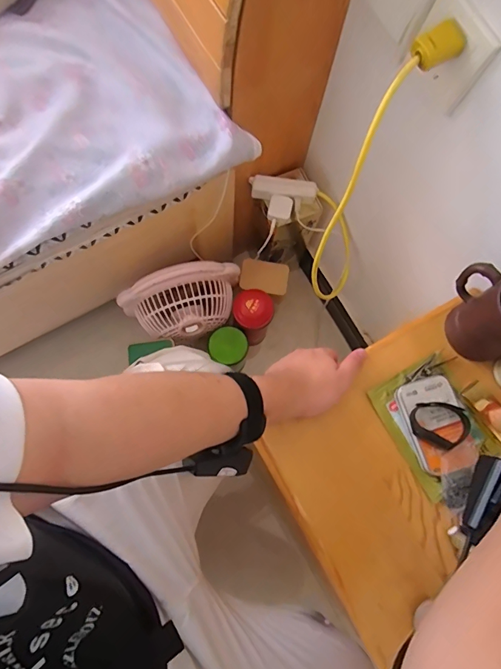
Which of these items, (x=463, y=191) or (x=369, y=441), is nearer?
(x=369, y=441)

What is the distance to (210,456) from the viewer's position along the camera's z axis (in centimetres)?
41.1

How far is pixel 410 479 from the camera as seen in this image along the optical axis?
48.9 centimetres

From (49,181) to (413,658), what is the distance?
0.652 meters

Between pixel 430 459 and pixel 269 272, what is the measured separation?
566 millimetres

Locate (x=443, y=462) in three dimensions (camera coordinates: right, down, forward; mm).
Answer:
(222, 147, 468)

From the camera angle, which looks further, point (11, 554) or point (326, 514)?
point (326, 514)

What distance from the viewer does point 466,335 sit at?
1.655 feet

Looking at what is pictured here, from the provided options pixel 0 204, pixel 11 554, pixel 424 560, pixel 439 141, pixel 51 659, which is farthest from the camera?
pixel 439 141

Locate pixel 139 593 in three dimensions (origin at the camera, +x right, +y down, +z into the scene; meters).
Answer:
(-0.128, 0.300, 0.472)

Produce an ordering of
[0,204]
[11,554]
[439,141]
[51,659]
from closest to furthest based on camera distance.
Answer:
[11,554]
[51,659]
[0,204]
[439,141]

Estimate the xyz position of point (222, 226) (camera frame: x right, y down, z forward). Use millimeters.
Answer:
(-58, -227, 858)

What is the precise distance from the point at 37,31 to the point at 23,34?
23 mm

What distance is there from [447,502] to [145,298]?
625 mm

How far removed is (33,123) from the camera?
0.590 metres

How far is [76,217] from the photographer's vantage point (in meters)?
0.555

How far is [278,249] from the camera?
88.7cm

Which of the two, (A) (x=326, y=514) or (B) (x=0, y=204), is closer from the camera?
(A) (x=326, y=514)

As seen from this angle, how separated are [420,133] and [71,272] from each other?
67.8 centimetres

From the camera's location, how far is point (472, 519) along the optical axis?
367 millimetres

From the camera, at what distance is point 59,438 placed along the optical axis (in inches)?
10.72

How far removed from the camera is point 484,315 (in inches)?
18.31

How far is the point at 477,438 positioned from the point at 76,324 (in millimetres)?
860
